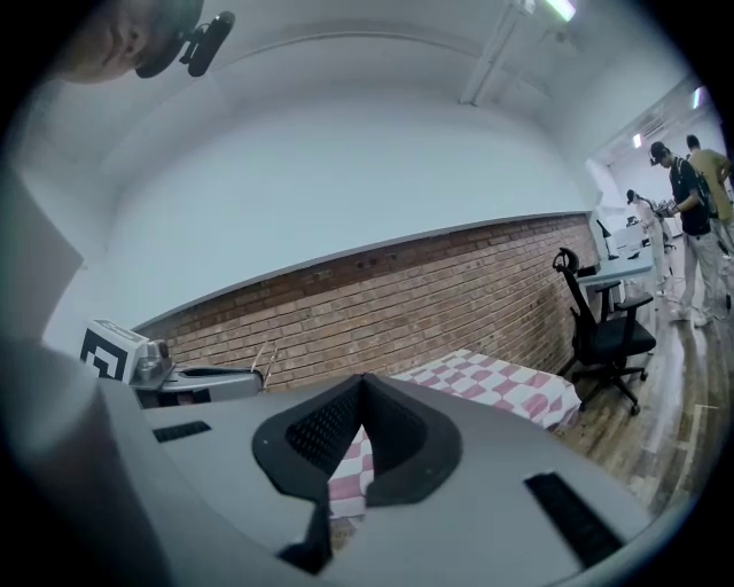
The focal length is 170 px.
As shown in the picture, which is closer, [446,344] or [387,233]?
[387,233]

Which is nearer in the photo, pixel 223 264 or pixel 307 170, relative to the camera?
pixel 223 264

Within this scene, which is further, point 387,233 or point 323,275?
point 323,275

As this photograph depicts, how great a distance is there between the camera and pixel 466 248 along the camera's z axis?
3.227ft

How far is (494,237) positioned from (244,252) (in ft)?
4.98

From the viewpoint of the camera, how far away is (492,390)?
1.476 ft

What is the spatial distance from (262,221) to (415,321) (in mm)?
955

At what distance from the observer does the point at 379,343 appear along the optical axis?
872 millimetres

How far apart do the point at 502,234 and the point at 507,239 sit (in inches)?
1.95

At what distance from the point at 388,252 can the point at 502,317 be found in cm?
83.8

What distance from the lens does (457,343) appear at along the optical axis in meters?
0.90

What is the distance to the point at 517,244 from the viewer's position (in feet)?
3.37

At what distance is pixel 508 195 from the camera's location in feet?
3.03

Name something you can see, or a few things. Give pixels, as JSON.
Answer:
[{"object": "glasses", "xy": [265, 359]}]

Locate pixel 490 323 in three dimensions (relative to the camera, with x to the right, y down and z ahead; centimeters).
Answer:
(74.6, 20.1, 93.0)

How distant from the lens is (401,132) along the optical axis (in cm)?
91.7

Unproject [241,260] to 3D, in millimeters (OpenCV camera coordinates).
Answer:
(-631, -151, 744)

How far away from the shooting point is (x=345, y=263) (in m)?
0.92
